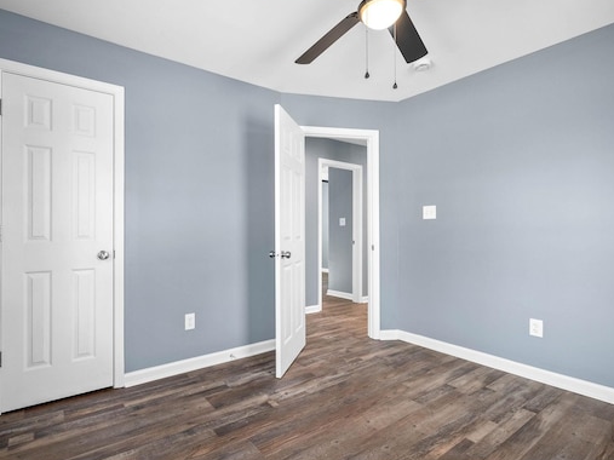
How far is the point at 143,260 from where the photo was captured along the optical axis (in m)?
2.49

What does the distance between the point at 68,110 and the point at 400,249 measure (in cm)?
311

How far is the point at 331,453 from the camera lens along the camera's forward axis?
1769 mm

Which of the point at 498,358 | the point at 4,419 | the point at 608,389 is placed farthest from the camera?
the point at 498,358

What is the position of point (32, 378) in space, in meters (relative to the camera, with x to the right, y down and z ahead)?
(-1.73, 0.93, 2.05)

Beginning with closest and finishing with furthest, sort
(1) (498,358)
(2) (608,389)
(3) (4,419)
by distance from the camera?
(3) (4,419), (2) (608,389), (1) (498,358)

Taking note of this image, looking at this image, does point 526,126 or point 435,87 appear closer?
point 526,126

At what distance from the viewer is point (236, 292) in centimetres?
302

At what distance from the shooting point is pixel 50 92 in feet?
6.89

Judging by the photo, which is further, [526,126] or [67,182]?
[526,126]

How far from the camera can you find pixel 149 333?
2.52 m

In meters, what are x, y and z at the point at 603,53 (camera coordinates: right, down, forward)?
(1.97, -1.18, 2.46)

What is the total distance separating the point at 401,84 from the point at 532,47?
984 millimetres

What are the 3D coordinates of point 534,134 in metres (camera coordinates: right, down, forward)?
(1.72, -0.72, 2.77)

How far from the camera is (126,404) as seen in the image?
2153mm

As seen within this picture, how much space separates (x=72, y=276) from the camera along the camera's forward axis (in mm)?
2187

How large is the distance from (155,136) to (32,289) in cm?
133

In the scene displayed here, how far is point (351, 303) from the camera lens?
5.39 meters

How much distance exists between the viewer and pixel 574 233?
2.58m

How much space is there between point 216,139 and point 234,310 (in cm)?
149

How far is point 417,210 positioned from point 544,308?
1319mm

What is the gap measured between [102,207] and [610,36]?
360cm
